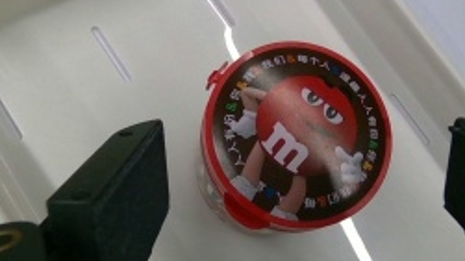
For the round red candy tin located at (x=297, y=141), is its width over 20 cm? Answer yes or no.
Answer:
no
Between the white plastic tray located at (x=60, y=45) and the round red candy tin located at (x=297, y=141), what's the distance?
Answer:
about 14.1 cm
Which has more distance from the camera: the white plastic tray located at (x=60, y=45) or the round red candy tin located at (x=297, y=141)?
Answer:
the white plastic tray
